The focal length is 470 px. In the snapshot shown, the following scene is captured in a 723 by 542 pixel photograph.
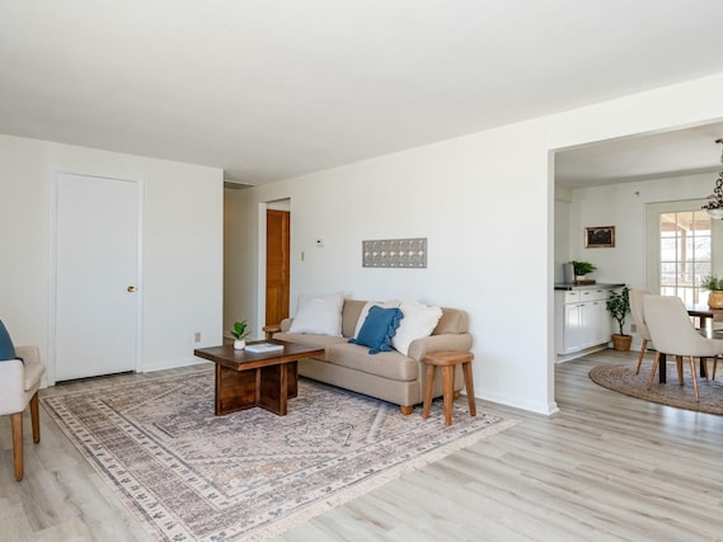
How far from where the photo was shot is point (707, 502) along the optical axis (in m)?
2.31

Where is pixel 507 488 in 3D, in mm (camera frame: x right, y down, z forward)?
(755, 1124, 2447)

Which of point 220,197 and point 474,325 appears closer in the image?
point 474,325

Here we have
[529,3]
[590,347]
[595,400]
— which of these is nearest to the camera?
[529,3]

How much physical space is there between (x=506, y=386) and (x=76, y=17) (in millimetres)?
3767

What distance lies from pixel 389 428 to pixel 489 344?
4.17 ft

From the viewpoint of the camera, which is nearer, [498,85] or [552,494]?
[552,494]

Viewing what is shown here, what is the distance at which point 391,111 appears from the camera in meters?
3.54

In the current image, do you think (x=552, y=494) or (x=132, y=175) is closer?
(x=552, y=494)

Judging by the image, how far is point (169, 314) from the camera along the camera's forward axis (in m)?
5.29

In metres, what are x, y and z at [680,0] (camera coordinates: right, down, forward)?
(1.37, -1.17, 2.04)

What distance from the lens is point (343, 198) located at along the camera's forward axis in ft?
17.9

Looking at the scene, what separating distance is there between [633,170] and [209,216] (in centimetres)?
517

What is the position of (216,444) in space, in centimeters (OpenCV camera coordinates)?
(-92, 111, 298)

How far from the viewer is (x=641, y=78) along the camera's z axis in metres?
2.90

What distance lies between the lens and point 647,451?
2950 mm

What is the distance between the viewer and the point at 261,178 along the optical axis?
6230 mm

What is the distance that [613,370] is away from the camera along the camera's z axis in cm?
523

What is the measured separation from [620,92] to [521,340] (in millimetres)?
1935

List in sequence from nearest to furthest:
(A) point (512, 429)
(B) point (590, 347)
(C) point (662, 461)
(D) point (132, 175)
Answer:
1. (C) point (662, 461)
2. (A) point (512, 429)
3. (D) point (132, 175)
4. (B) point (590, 347)

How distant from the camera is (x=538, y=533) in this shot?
203 centimetres

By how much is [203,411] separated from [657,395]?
3.87 metres

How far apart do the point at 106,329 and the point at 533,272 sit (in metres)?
4.18
